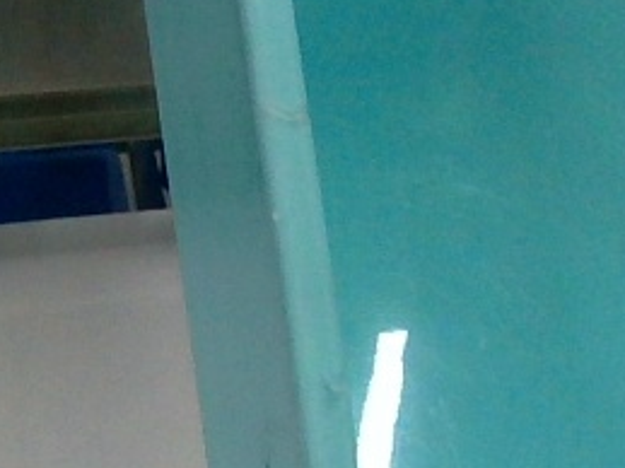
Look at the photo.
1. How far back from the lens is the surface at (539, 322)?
about 7.4in
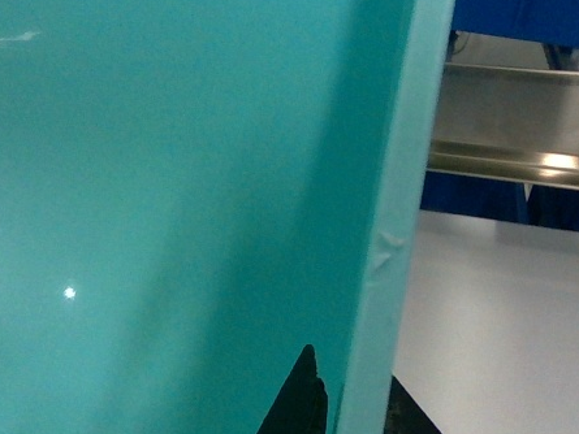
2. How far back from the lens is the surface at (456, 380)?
about 15.7in
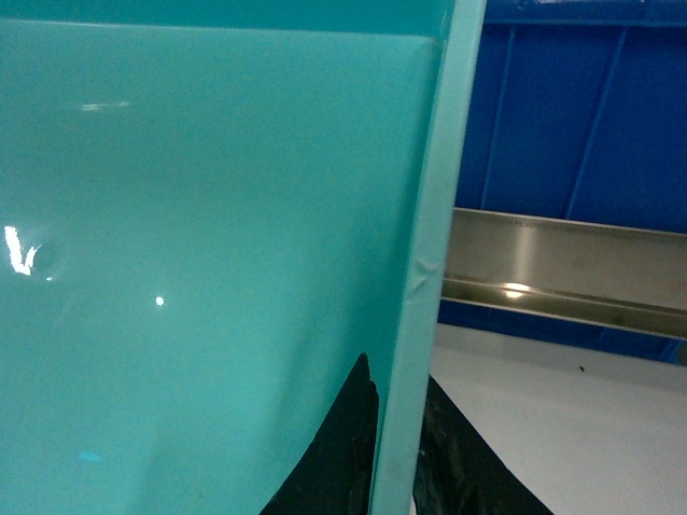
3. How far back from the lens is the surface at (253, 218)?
about 6.3in
